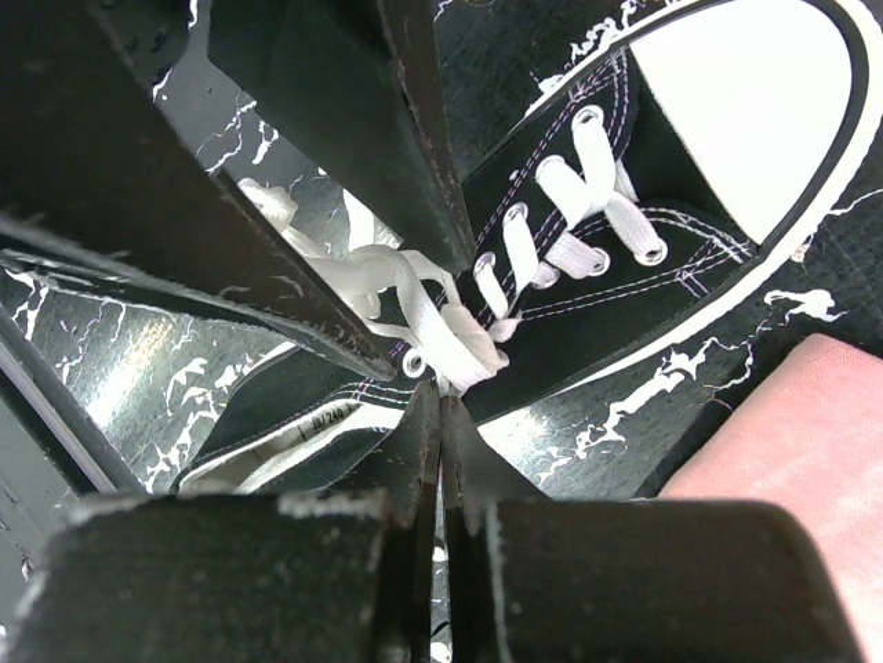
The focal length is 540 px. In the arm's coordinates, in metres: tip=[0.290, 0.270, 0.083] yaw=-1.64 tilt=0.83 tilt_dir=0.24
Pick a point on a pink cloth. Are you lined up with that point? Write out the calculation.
Pink cloth: at (802, 445)
Going straight down, the gripper lands at: (480, 382)
Gap right in the image ≈ 0.100 m
Gap up in the image ≈ -0.016 m
Image right, in the arm's axes = (cos(yaw), sin(yaw)) = (cos(-1.64), sin(-1.64)) = (-0.069, -0.998)
Image up, in the arm's axes = (-sin(yaw), cos(yaw)) = (0.998, -0.069)
Move = gap right × image right + gap up × image up = 0.100 × (-0.069, -0.998) + (-0.016) × (0.998, -0.069) = (-0.023, -0.099) m
New position = tip + move = (0.290, 0.270) + (-0.023, -0.099) = (0.267, 0.171) m
Distance to move = √((-0.023)² + (-0.099)²) = 0.102 m
Lined up (within 0.02 m)? 0.102 ≥ 0.02, so no
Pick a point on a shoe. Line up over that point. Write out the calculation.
Shoe: at (685, 158)
Going straight down, the gripper lands at: (480, 382)
Gap right in the image ≈ 0.062 m
Gap up in the image ≈ 0.068 m
Image right, in the arm's axes = (cos(yaw), sin(yaw)) = (cos(-1.64), sin(-1.64)) = (-0.069, -0.998)
Image up, in the arm's axes = (-sin(yaw), cos(yaw)) = (0.998, -0.069)
Move = gap right × image right + gap up × image up = 0.062 × (-0.069, -0.998) + 0.068 × (0.998, -0.069) = (0.064, -0.067) m
New position = tip + move = (0.290, 0.270) + (0.064, -0.067) = (0.354, 0.203) m
Distance to move = √(0.064² + (-0.067)²) = 0.093 m
Lined up already (within 0.02 m)? 0.093 ≥ 0.02, so no
